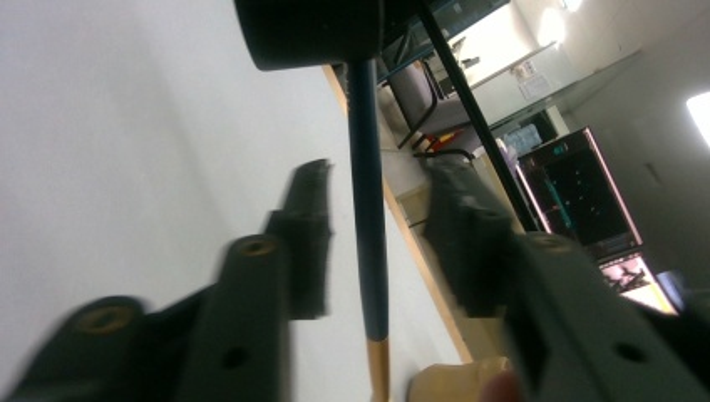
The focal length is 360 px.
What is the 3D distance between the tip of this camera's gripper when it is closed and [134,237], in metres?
0.113

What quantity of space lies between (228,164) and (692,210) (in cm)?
494.5

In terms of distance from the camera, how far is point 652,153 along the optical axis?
3.841m

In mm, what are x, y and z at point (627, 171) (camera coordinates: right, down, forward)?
(3135, -348, 4134)

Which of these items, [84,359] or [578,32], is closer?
[84,359]

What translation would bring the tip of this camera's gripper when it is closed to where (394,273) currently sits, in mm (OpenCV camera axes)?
(32, 65, 258)

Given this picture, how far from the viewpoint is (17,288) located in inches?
4.58

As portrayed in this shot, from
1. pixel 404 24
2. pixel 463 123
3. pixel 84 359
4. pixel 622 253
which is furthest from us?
pixel 463 123

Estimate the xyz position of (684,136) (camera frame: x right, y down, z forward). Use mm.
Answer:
(3174, -630, 3467)

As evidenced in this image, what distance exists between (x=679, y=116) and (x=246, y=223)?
15.020 ft

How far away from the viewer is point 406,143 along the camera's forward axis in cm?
370.8

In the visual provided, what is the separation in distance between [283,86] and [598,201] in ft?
5.902

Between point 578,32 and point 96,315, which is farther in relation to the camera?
point 578,32

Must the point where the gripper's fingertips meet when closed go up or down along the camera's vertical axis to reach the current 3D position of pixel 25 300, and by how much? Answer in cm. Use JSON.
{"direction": "down", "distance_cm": 2.4}

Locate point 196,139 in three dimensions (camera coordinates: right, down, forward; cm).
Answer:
(-9.3, -3.7, 21.4)

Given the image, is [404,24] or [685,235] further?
[685,235]

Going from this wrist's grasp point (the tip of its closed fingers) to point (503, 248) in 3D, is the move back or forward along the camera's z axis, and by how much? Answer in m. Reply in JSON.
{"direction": "back", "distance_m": 0.031}

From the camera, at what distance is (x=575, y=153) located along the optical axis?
1.653 meters

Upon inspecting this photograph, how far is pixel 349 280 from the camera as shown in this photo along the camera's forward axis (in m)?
0.292

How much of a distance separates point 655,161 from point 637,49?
1.190m

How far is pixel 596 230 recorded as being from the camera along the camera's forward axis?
5.607 feet

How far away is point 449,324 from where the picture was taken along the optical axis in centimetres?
50.5

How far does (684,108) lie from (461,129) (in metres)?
2.011

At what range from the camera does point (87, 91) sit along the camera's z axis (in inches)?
6.59

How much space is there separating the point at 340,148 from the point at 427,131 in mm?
3410

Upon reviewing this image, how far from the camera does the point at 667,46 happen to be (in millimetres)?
3243

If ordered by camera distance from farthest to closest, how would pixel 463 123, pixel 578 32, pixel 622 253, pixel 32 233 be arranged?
1. pixel 578 32
2. pixel 463 123
3. pixel 622 253
4. pixel 32 233
